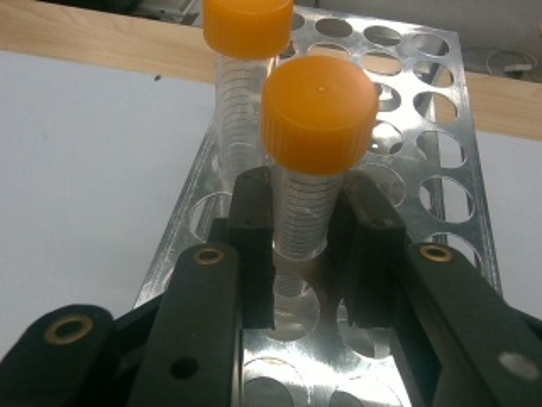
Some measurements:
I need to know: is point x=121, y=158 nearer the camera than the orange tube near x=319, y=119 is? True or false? False
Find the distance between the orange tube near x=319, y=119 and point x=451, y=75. I'd say 139 mm.
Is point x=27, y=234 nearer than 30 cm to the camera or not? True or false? True
